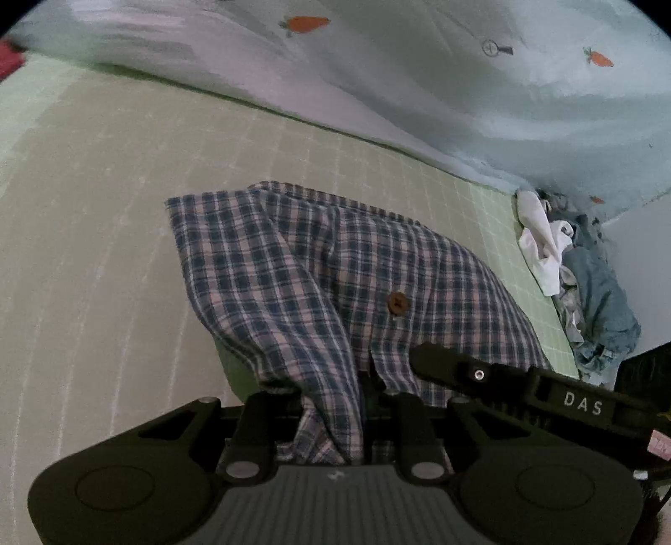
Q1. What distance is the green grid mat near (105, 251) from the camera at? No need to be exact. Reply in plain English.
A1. Roughly 0.20m from the viewpoint.

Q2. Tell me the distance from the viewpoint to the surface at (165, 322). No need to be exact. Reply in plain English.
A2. Somewhere near 0.21m.

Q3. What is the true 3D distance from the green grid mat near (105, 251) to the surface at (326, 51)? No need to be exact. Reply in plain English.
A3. ~0.40m

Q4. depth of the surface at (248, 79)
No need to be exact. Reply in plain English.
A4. I'd say 0.32m.

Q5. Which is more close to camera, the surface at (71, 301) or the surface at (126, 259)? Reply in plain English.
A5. The closer one is the surface at (71, 301).

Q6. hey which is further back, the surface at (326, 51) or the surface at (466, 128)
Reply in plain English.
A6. The surface at (466, 128), by depth.

